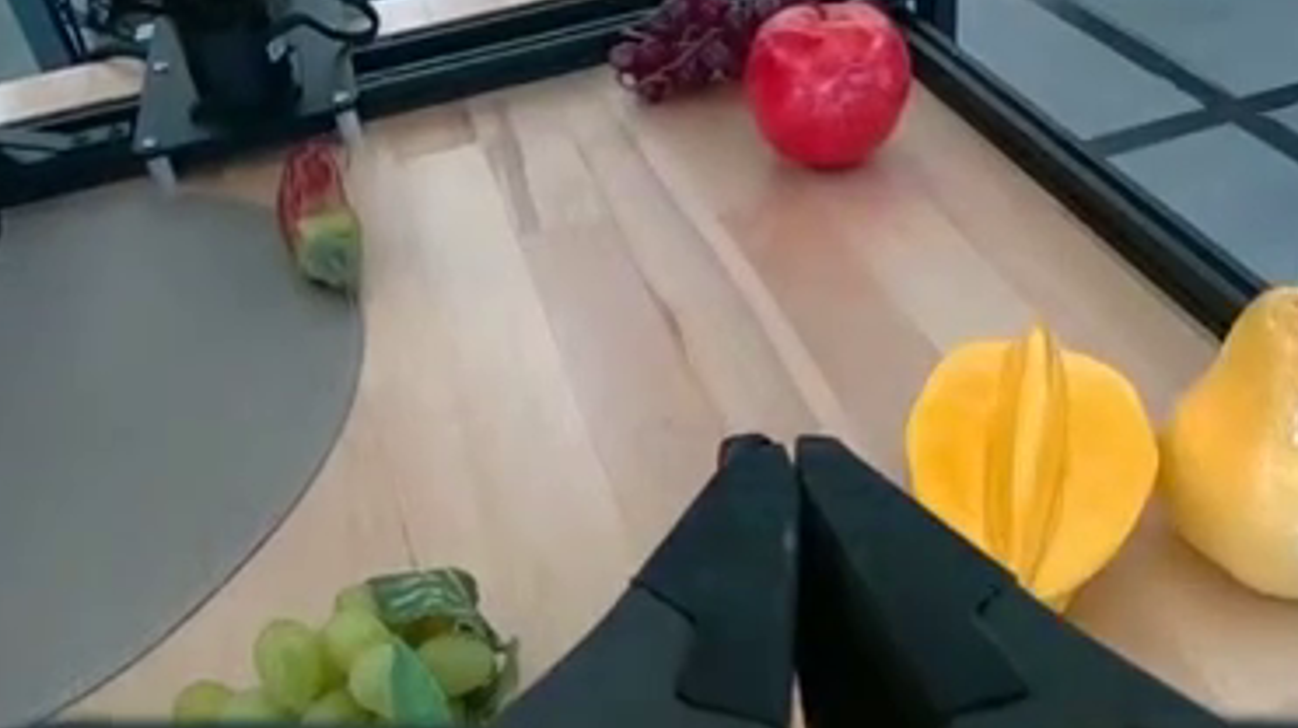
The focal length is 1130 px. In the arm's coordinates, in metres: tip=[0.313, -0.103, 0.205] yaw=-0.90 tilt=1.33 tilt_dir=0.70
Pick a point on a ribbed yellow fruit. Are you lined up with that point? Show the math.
Ribbed yellow fruit: at (1033, 456)
Going straight down, the gripper lands: below the image
Offset right in the image ≈ 0.078 m
Offset up in the image ≈ 0.172 m
Image right, in the arm's axes = (cos(yaw), sin(yaw)) = (cos(-0.90), sin(-0.90)) = (0.622, -0.783)
Image up, in the arm's axes = (-sin(yaw), cos(yaw)) = (0.783, 0.622)
Move = offset right × image right + offset up × image up = 0.078 × (0.622, -0.783) + 0.172 × (0.783, 0.622) = (0.183, 0.046) m
Goal = tip + move = (0.313, -0.103) + (0.183, 0.046) = (0.496, -0.057) m
Distance to move = √(0.183² + 0.046²) = 0.189 m
Lined up (within 0.02 m)? 0.189 ≥ 0.02, so no
